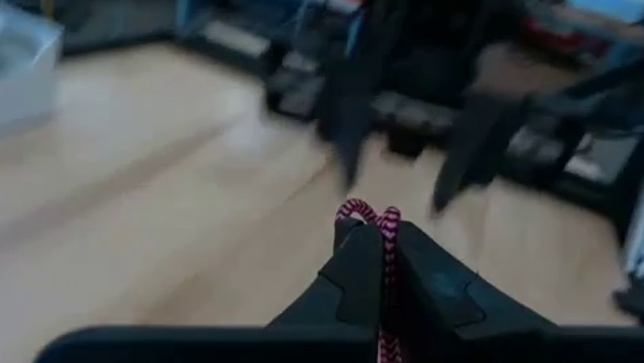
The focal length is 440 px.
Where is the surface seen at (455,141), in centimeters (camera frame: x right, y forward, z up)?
(7.0, 22.3, 2.1)

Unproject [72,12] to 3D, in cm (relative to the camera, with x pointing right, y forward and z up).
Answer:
(-186.9, 335.5, 126.9)

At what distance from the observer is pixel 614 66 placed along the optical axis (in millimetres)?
473

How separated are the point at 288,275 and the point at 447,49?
20.7 cm

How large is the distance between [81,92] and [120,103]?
0.159ft

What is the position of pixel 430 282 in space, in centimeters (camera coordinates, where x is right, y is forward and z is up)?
(1.8, 7.3, -1.7)

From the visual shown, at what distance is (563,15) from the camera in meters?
1.729

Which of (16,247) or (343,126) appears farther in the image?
(16,247)

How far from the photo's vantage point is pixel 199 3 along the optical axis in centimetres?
295.5

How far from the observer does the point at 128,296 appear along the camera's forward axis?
302mm

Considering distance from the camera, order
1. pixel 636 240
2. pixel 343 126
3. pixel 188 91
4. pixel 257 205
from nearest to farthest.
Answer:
pixel 343 126 < pixel 257 205 < pixel 636 240 < pixel 188 91

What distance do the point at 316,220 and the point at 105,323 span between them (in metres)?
0.197

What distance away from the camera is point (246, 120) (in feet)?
1.854

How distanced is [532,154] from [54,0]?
3980 millimetres

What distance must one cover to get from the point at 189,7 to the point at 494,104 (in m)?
3.036

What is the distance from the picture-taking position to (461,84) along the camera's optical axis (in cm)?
24.6

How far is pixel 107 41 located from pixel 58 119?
249 mm

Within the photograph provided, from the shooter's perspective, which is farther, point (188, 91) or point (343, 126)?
point (188, 91)

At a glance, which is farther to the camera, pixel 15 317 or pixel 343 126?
pixel 15 317

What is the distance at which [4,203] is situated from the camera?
35.1 cm

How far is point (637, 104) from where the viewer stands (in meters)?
0.475

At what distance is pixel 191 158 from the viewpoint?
46.3 cm

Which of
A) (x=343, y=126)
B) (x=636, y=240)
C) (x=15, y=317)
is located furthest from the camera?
(x=636, y=240)
